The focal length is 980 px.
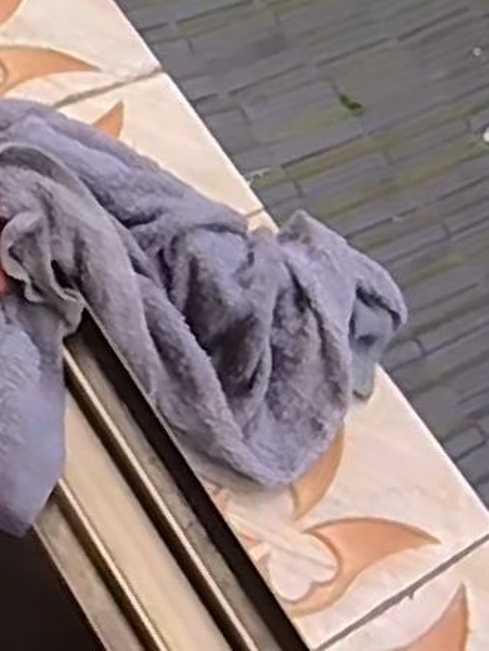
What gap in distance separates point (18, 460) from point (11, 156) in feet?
0.41

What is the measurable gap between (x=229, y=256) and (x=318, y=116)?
7.652 ft

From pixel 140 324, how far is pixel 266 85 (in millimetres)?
2376

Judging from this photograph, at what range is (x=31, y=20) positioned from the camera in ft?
1.79

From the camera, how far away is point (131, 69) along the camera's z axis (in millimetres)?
546

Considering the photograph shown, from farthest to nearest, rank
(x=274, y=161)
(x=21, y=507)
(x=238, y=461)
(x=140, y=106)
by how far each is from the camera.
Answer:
(x=274, y=161) > (x=140, y=106) > (x=238, y=461) > (x=21, y=507)

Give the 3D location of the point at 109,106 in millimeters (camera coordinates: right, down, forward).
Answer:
(-72, -116, 533)

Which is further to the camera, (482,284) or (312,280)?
(482,284)

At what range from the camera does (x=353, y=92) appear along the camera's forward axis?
2772 millimetres

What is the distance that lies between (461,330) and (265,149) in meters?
0.68

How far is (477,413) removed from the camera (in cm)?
239.9

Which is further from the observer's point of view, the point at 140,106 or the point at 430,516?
the point at 140,106

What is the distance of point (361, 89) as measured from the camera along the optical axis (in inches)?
109.70

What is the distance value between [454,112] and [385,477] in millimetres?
2499

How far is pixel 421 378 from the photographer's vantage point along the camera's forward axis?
242.6cm

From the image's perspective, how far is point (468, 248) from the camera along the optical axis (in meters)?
2.64

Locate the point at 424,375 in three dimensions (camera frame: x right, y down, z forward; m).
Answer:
(0.436, 0.123, 2.425)

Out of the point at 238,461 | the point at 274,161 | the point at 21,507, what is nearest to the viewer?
the point at 21,507

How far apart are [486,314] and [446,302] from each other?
0.11 metres

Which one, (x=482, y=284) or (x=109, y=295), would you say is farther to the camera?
(x=482, y=284)

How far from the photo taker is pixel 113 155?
0.44 meters

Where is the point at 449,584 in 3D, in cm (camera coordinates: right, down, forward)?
(9.4, 11.8, 44.6)

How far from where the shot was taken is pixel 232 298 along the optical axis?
0.43 m
